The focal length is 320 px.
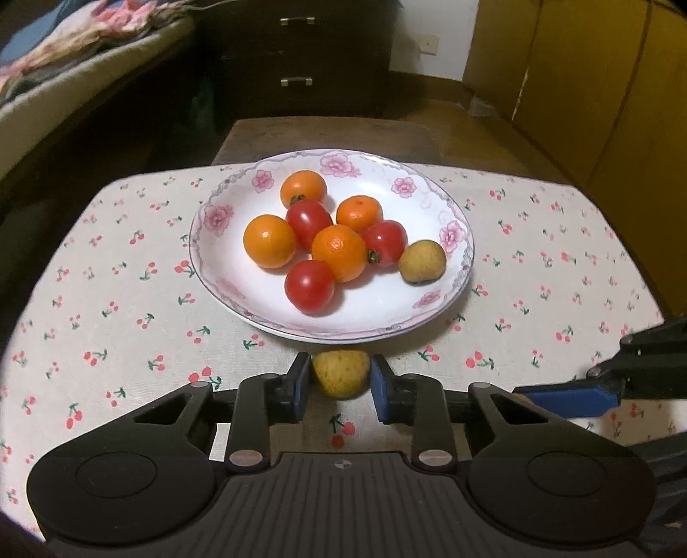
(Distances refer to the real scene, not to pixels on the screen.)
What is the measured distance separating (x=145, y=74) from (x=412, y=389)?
0.669 metres

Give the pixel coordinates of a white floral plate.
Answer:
(241, 296)

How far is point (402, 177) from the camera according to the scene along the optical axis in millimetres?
248

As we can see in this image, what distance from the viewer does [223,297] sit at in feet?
0.512

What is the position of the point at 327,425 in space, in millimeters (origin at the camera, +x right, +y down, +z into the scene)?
(-8, 68, 152)

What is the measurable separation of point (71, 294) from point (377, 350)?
0.231m

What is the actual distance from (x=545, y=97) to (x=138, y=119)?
3.451ft

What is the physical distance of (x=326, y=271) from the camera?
0.176 m

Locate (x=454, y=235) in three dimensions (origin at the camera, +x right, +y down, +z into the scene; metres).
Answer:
(0.076, -0.037, 0.209)

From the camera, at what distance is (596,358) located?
0.590ft

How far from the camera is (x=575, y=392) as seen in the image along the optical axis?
0.110 m

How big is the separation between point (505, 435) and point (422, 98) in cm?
148.4

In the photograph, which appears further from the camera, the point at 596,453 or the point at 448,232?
the point at 448,232

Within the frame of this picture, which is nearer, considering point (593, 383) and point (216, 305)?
point (593, 383)

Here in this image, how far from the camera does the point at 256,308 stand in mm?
169

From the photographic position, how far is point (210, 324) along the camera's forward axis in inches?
7.21

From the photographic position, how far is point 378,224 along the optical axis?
0.663 feet

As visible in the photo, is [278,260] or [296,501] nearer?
[296,501]
